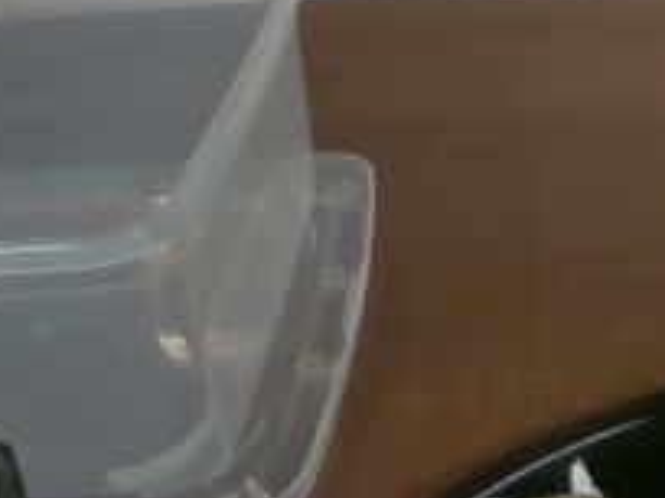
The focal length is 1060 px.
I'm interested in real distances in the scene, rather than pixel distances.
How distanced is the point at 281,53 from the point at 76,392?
0.120 meters

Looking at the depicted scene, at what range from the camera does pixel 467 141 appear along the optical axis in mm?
476

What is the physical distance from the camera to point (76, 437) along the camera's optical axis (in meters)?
0.321

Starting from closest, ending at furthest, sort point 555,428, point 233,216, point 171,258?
point 171,258
point 233,216
point 555,428

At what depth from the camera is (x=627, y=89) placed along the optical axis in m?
0.489

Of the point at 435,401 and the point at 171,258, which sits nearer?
the point at 171,258

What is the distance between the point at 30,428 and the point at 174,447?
0.038 meters

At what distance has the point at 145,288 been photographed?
271 mm

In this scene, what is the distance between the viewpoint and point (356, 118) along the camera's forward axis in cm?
51.1

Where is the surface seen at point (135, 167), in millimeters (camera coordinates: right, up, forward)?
(-80, 35, 471)

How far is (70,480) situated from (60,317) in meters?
0.067

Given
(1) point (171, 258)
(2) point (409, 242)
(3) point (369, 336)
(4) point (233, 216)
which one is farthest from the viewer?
(2) point (409, 242)

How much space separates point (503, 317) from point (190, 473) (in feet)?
0.383

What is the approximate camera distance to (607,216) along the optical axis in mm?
411

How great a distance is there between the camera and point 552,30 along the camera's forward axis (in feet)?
1.807

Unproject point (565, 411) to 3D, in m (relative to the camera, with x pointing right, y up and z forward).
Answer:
(0.074, -0.052, 0.334)

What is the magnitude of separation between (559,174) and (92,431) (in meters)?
0.216

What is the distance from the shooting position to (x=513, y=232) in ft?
1.362

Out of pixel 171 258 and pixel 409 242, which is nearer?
pixel 171 258

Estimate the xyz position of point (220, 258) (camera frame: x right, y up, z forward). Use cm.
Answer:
(-2.9, -0.2, 30.3)

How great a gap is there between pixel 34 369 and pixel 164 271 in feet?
0.181

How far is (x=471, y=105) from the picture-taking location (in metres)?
0.500

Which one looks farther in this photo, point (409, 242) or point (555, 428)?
point (409, 242)
